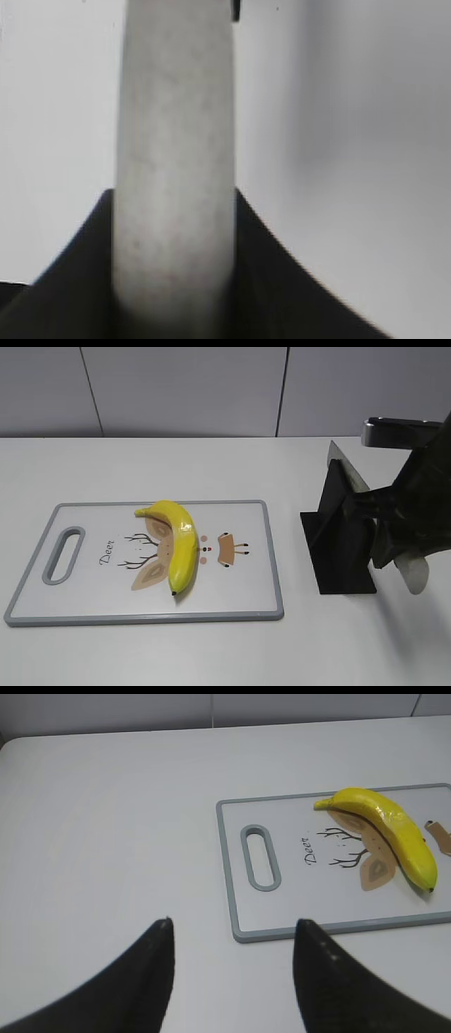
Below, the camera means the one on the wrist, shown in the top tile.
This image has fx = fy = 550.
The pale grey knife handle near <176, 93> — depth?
8.2 cm

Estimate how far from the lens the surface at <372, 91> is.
24.7 cm

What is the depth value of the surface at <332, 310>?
7.8 cm

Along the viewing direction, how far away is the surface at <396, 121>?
25.3 cm

